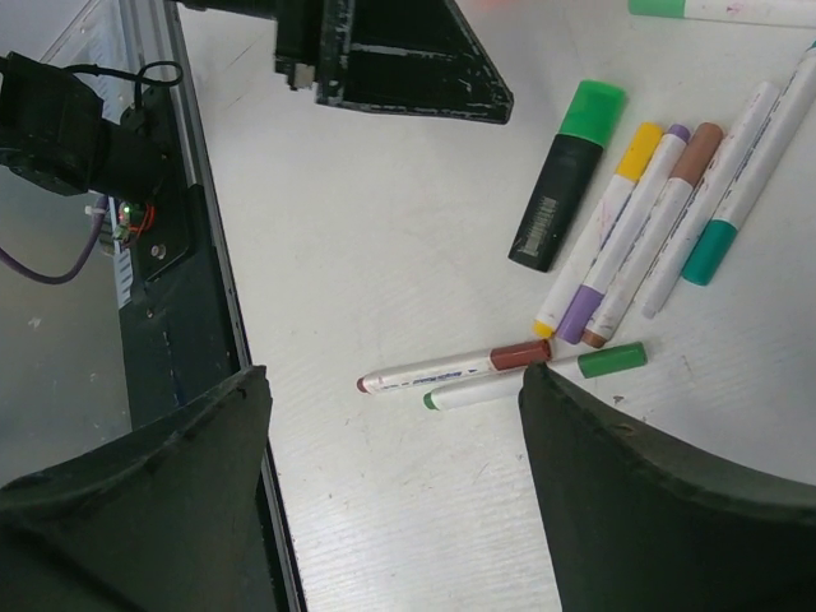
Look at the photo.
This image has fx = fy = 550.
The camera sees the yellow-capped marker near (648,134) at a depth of 280 mm.
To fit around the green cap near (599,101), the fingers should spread 26 mm.
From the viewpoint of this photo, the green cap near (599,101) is 291 mm away.
